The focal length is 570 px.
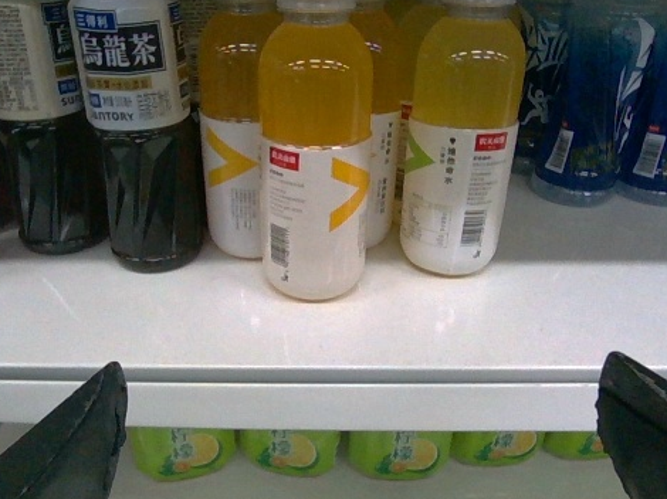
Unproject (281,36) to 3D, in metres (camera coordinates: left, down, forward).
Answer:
(0.027, -0.111, 0.293)

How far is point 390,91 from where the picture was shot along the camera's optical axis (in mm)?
362

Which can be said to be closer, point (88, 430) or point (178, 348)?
point (88, 430)

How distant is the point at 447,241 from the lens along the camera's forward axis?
366 millimetres

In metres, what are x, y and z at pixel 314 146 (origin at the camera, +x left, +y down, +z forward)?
(0.010, -0.054, 0.300)

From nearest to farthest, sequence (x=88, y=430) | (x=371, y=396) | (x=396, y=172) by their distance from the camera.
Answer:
(x=88, y=430) → (x=371, y=396) → (x=396, y=172)

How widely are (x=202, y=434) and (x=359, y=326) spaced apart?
25.3cm

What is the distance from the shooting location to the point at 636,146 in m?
0.49

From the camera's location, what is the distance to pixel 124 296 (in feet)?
1.16

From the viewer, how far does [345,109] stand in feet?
0.98

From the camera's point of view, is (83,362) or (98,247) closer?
(83,362)

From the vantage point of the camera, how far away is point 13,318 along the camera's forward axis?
1.093 ft

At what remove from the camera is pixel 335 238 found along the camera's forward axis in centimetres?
32.9

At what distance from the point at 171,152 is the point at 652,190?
1.319 ft

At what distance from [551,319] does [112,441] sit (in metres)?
0.31

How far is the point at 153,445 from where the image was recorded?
0.50m

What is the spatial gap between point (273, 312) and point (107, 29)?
185 mm

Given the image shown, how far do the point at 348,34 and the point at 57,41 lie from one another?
0.18 meters

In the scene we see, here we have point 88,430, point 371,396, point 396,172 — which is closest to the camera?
point 88,430

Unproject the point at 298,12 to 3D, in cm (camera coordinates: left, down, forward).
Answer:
(1.8, -12.0, 28.4)

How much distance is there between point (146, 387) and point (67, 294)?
103mm

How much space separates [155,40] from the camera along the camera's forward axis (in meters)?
0.31

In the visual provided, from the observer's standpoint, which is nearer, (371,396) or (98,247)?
(371,396)
